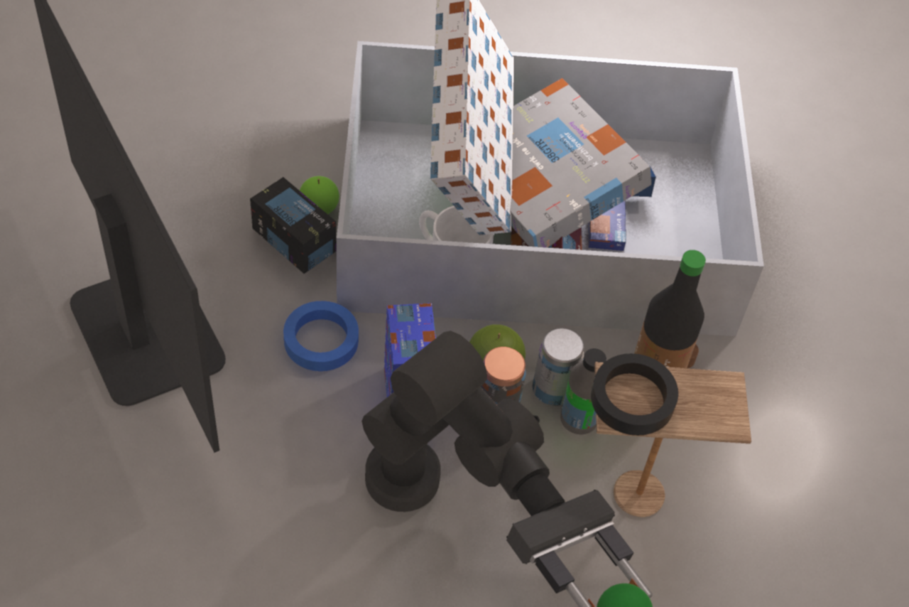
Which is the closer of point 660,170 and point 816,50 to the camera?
point 660,170

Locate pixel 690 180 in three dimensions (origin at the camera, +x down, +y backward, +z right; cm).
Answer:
(-20.2, -223.0, 38.7)

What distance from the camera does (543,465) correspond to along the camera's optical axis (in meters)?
1.687

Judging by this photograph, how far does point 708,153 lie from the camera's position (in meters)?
2.268

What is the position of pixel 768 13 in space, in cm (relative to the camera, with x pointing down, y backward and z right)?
(-53.2, -249.6, 57.5)

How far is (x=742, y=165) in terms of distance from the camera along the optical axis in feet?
6.711

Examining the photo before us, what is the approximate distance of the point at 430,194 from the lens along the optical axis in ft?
7.133

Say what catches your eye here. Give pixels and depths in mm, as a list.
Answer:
- bottle (675, 316): 1799 mm
- jar (556, 364): 1871 mm

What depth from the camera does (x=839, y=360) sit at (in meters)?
2.035

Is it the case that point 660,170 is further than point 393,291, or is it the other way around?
point 660,170

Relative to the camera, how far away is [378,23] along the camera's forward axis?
94.90 inches

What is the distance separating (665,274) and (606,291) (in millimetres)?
90

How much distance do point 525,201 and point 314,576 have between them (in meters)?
0.626

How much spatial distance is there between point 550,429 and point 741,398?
0.329 m

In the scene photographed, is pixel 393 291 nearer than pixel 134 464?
No

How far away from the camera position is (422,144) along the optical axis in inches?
88.10

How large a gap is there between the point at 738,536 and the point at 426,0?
1.141 meters

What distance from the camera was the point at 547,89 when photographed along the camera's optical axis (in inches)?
83.59
